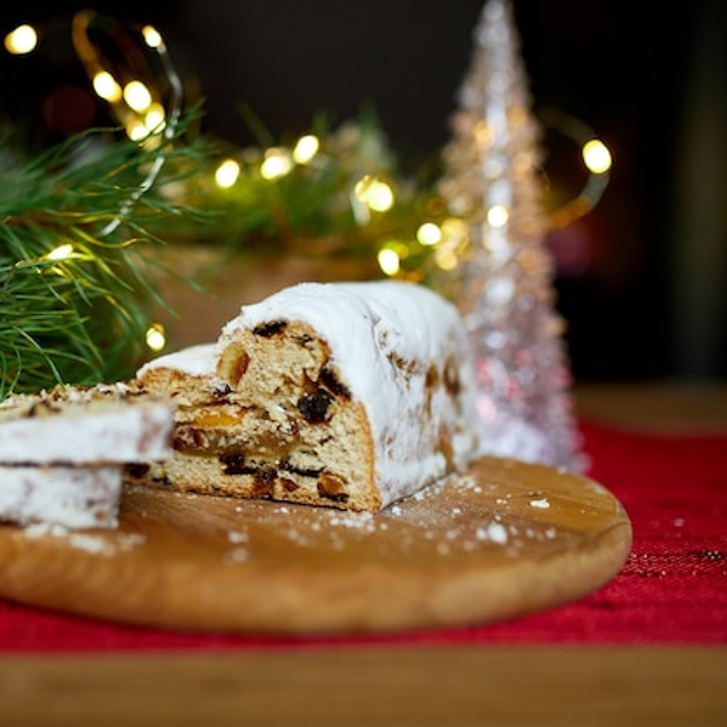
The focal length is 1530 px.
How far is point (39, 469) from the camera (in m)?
0.572
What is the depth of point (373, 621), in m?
0.520
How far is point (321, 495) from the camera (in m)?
0.650
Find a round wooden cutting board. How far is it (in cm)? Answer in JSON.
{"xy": [307, 557], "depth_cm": 55.1}
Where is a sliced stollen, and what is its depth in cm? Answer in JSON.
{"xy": [321, 396], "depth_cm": 64.6}
